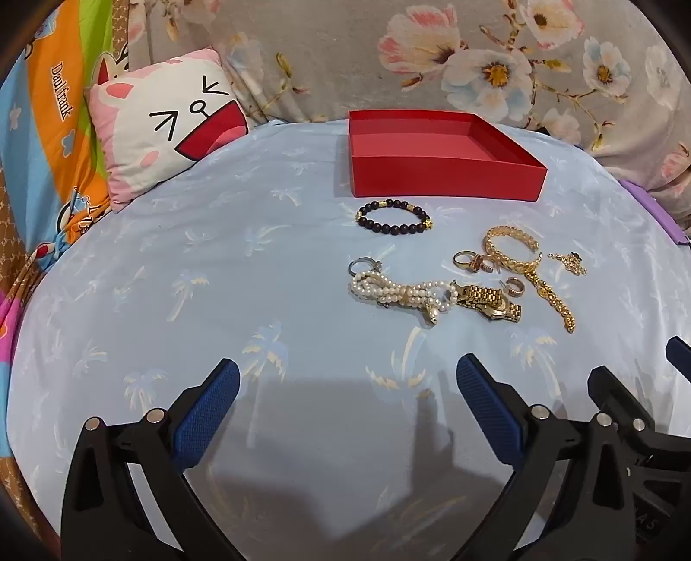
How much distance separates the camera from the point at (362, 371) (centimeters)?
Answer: 14.0
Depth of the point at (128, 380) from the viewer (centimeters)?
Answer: 13.2
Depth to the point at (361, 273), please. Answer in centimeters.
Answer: 18.5
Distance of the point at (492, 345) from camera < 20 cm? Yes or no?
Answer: Yes
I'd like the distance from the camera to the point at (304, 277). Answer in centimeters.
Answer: 19.4
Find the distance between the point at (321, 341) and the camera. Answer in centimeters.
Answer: 15.5
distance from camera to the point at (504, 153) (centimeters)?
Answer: 32.4
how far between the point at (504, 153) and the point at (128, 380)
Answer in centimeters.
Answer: 51.9
